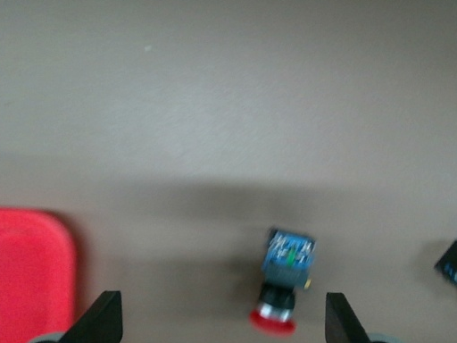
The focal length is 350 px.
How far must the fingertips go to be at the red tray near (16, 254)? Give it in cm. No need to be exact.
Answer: 21
